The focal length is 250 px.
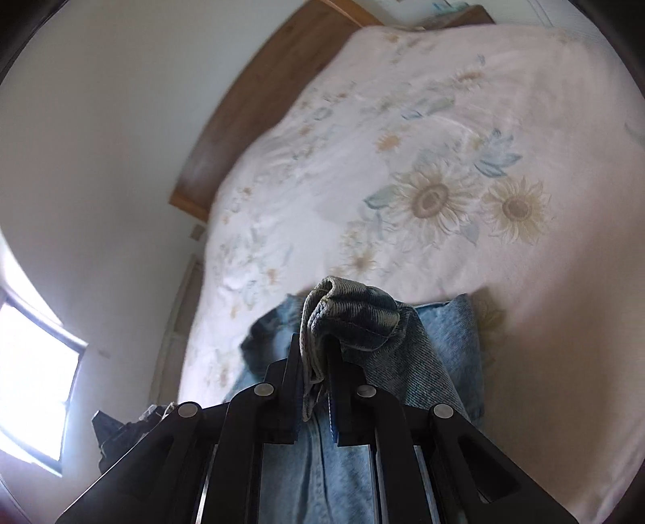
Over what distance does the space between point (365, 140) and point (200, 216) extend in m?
1.54

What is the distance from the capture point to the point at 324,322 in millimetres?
98

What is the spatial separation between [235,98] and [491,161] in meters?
1.47

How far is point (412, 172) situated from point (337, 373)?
0.984 ft

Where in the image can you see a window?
(32,395)

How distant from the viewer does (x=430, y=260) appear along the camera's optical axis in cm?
22.4

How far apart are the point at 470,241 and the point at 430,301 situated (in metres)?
0.07

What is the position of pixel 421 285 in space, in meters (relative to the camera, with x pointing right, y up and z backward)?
(0.097, -0.010, -0.221)

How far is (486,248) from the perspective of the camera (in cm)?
17.7

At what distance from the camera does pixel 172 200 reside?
1553 mm

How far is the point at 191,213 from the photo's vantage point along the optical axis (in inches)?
64.40

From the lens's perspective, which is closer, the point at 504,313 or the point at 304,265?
the point at 504,313

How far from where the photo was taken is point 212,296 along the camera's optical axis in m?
0.97

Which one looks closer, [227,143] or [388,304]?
[388,304]

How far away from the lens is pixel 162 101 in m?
1.07

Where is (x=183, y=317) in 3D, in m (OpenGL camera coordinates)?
(-0.995, -0.304, -1.633)

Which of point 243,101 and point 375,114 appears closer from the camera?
point 375,114

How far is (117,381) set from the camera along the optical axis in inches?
41.81

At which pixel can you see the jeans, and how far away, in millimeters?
(355,319), 100 millimeters
